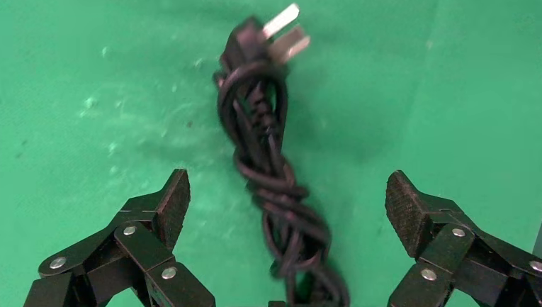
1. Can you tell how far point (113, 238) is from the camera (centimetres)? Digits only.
10.4
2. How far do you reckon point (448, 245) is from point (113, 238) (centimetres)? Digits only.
11.0
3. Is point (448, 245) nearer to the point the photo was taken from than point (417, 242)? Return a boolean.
true
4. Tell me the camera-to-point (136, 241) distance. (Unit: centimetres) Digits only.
9.8
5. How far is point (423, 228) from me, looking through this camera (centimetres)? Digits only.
12.0
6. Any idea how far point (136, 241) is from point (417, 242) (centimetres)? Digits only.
10.6
